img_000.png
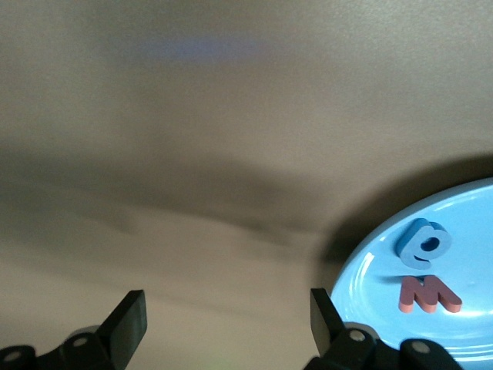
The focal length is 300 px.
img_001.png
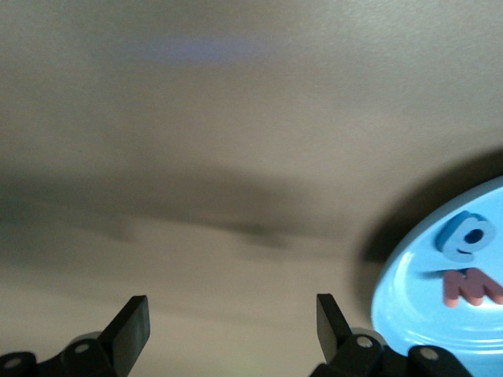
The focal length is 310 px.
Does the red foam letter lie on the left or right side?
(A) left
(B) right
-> B
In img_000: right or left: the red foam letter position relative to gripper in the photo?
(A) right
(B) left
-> A
